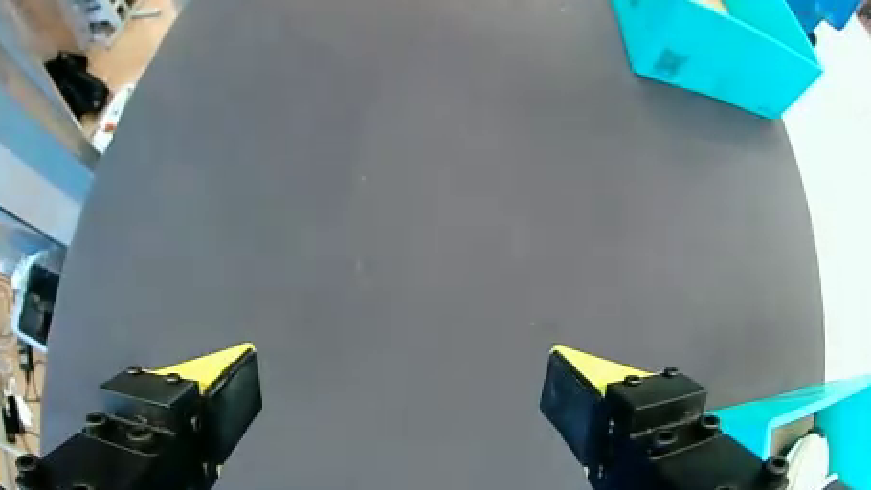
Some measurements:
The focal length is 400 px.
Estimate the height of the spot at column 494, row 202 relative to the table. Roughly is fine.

About 0 centimeters

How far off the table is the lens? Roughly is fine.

About 34 centimeters

